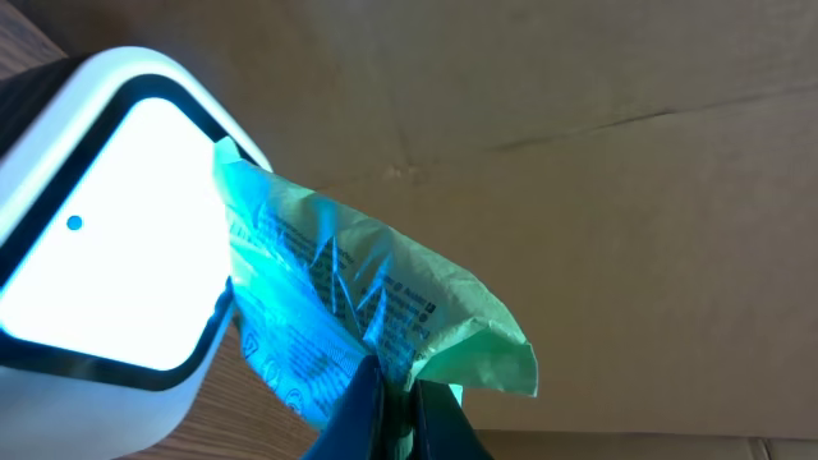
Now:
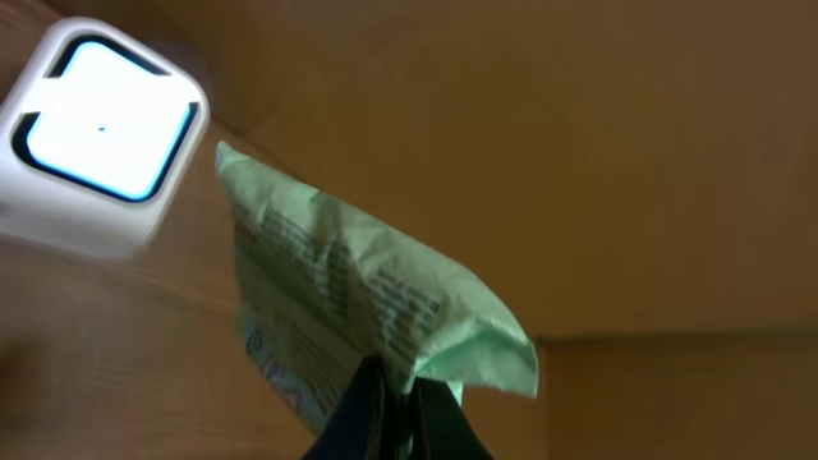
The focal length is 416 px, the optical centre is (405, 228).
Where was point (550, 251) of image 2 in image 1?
[556, 363]
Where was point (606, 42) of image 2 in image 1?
[761, 194]
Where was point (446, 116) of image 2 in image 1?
[536, 231]
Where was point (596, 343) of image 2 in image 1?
[541, 434]
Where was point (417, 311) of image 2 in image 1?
moved
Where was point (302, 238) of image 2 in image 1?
moved
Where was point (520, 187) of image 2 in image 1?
[569, 307]
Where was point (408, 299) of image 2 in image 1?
moved
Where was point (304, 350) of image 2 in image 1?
on the gripper
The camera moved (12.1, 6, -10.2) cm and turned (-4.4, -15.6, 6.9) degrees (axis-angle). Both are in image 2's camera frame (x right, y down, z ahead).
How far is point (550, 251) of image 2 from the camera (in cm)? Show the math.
Match in image 1: (556, 363)
Lens distortion: small
With the camera's turn undone = (556, 363) rotated by (4.4, 15.6, -6.9) degrees = (713, 318)
Parallax in x = 713 − 550 = 163 px
Pixels from centre = 713 − 405 = 308 px
Depth = (focal length × move right − pixels from centre × move ahead) / parallax = (416 × 12.1 − 308 × (-10.2)) / 163 = (5033.6 − (-3141.6)) / 163 = 8175.2 / 163 = 50.2 cm
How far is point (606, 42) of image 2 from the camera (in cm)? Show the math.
Match in image 1: (761, 194)
Lens distortion: small
With the camera's turn undone = (761, 194) rotated by (4.4, 15.6, -6.9) degrees = (1022, 75)
Parallax in x = 1022 − 606 = 416 px
Pixels from centre = 1022 − 405 = 617 px
Depth = (focal length × move right − pixels from centre × move ahead) / parallax = (416 × 12.1 − 617 × (-10.2)) / 416 = (5033.6 − (-6293.4)) / 416 = 11327 / 416 = 27.2 cm
